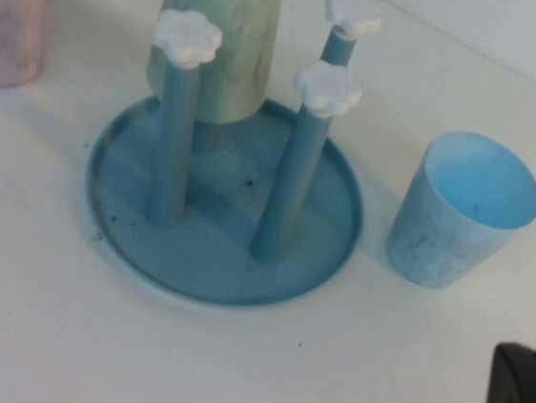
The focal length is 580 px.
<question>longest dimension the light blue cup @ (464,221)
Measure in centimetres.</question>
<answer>It's about 10.6 centimetres long.</answer>
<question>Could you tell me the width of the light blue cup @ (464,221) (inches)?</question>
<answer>The light blue cup @ (464,221): about 2.7 inches.</answer>
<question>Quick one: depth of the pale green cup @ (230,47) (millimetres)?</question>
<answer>About 318 millimetres from the camera.</answer>
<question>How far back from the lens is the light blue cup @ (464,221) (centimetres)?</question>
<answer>Estimated at 33.2 centimetres.</answer>
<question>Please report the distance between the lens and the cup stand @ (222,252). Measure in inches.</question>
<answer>Approximately 14.6 inches.</answer>
